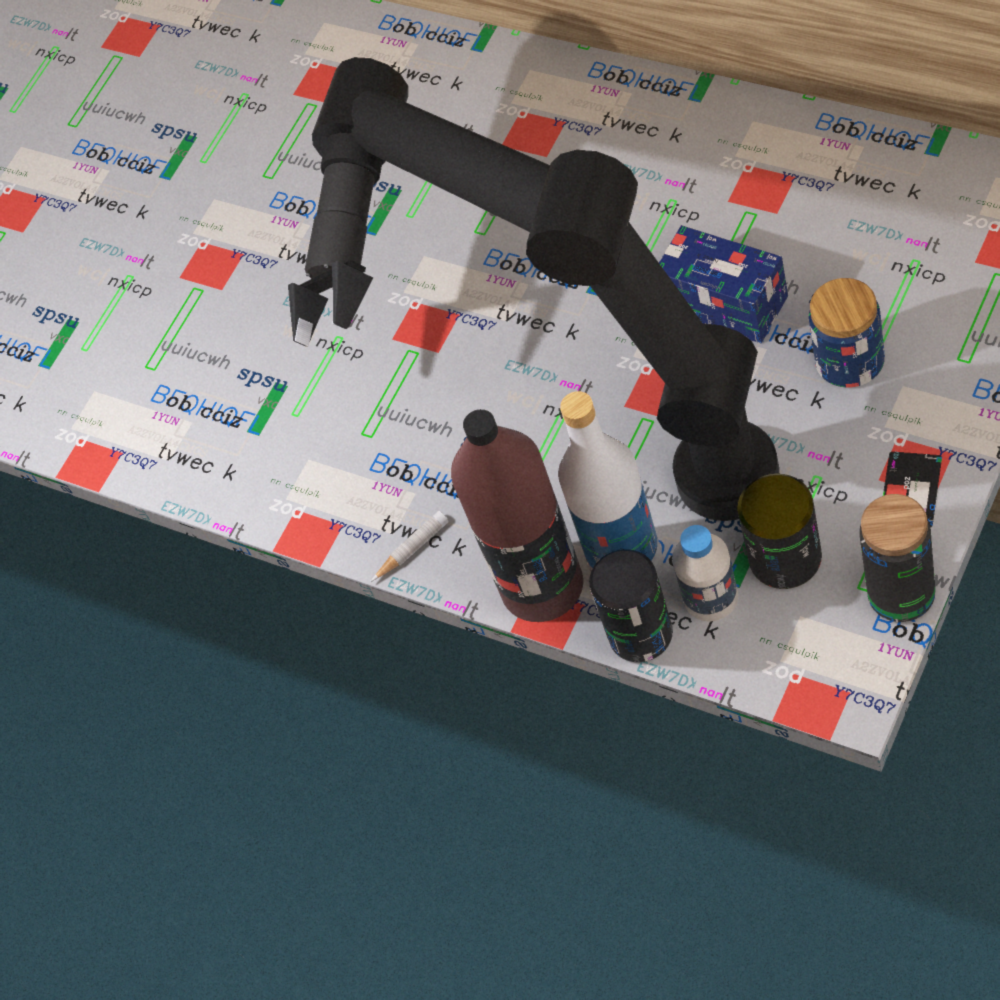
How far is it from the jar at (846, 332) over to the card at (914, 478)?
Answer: 0.5 feet.
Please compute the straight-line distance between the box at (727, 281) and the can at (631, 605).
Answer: 1.4 feet.
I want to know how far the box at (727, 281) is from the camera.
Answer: 7.8 feet.
